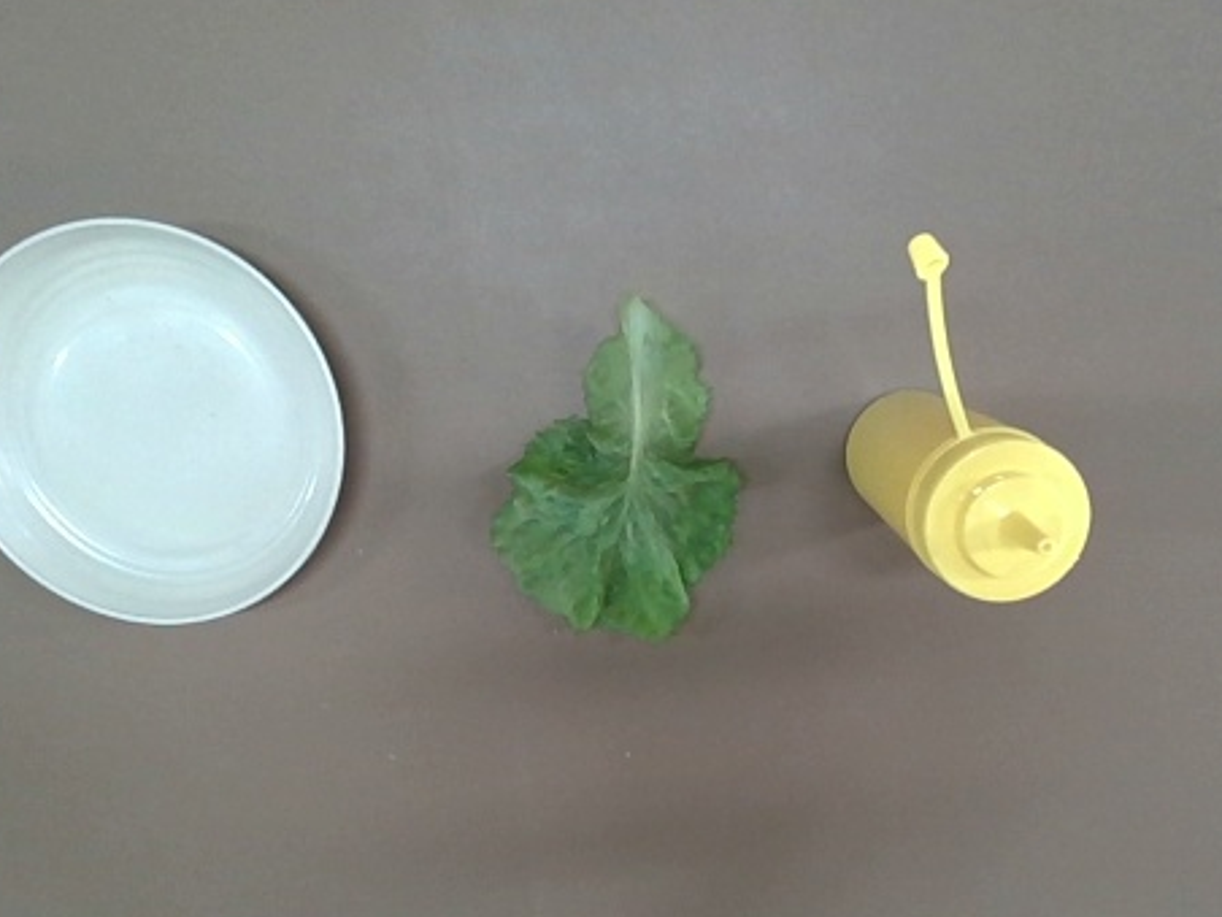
to get centred horizontally in the frame, the yellow squeeze bottle needs to go left.
The direction the cream-white plate @ x=139, y=417 must move sideways to be horizontally centred in the image is right.
direction to move the yellow squeeze bottle to reach the green lettuce leaf, left or right: left
